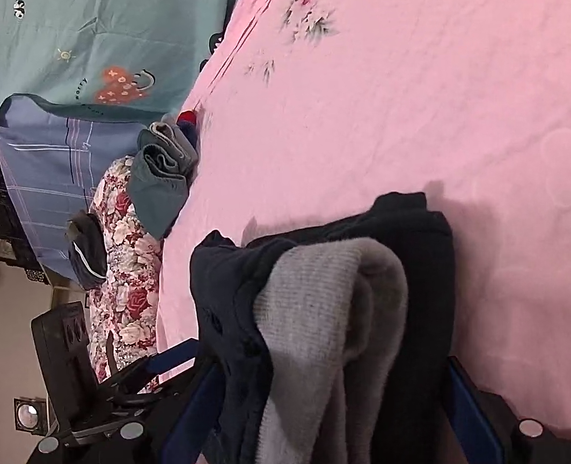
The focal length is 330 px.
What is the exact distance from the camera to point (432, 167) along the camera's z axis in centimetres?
13.9

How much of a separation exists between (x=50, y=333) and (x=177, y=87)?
714mm

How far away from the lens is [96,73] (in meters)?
0.637

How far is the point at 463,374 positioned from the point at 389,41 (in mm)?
201

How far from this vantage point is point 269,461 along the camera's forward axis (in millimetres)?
91

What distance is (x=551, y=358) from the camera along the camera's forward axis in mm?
71

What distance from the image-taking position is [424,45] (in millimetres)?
159

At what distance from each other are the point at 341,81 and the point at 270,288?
0.184 m

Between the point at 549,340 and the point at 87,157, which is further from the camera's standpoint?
the point at 87,157

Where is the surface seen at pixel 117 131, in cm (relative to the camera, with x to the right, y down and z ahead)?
(-47.9, -29.3, 82.3)

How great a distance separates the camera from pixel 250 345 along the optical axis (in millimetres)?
111

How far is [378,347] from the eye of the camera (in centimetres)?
9.6

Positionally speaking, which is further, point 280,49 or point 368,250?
point 280,49

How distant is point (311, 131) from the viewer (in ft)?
0.825

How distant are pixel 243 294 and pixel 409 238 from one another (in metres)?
0.063

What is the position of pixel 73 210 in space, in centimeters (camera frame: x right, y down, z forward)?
(-87.2, -11.9, 115.5)

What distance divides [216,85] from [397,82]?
502mm

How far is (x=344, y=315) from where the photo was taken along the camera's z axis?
0.281 feet

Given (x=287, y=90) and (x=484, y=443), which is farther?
(x=287, y=90)

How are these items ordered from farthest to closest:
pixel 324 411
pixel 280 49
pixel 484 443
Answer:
pixel 280 49 > pixel 324 411 > pixel 484 443

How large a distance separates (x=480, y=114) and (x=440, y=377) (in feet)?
0.361

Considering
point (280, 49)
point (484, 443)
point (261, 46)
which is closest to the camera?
point (484, 443)

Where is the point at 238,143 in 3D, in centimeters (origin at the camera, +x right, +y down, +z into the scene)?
(-6.2, -11.4, 41.3)
